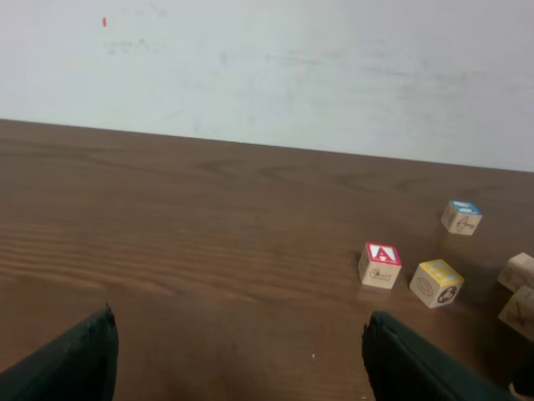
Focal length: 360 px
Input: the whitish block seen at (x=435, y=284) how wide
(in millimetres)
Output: 40 millimetres
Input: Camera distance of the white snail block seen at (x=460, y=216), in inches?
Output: 16.9 inches
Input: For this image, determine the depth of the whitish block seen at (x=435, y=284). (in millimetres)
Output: 323 millimetres
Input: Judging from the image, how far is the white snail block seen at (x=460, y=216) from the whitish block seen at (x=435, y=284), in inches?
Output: 5.8 inches
